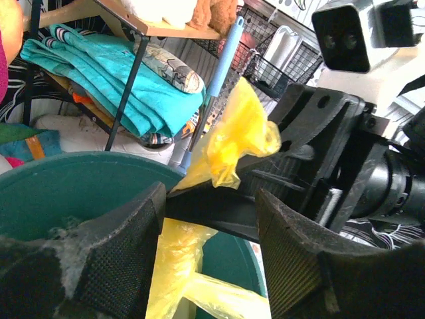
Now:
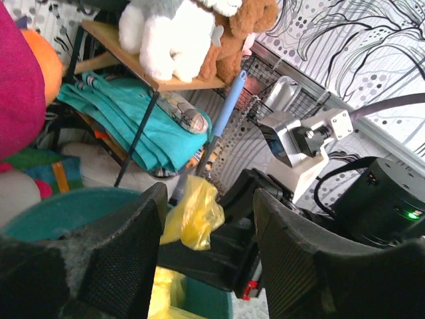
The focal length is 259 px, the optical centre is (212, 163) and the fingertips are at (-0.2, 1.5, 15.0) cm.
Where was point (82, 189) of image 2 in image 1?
[65, 154]
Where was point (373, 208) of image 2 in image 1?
out of view
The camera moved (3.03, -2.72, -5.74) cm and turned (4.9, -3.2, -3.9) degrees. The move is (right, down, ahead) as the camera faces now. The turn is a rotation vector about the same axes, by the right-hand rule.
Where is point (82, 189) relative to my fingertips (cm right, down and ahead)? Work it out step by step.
Same point in image 1: (65, 154)
Lens distortion: small
With the camera's turn undone = (65, 154) rotated by (-4.9, 3.2, 3.9) degrees = (84, 167)
Disparity in y = 167 - 189 = -22 px
Pixels from centre = 167 - 163 = 4 px
Depth = (focal length · move down - pixels from centre · move ahead) / disparity = (259 · (-2.72) - 4 · (-5.74)) / (-22) = (-704.48 - (-22.96)) / (-22) = -681.52 / (-22) = 31.0 cm
Right of the camera ≈ -15.7 cm
Down from the camera ≈ 3.2 cm
Offset = (right, down, depth) - fingertips = (-15.7, 3.2, 31.0) - (-0.2, 1.5, 15.0) = (-15.5, 1.7, 16.0) cm
Between the fingers? no
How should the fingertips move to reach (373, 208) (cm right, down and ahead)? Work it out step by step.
Same point in image 1: out of view, so can't triangulate
Depth ≈ 20.3 cm
Right of the camera ≈ 12.8 cm
Down from the camera ≈ 3.6 cm
Offset = (right, down, depth) - fingertips = (12.8, 3.6, 20.3) - (-0.2, 1.5, 15.0) = (13.0, 2.1, 5.3) cm
Between the fingers? no
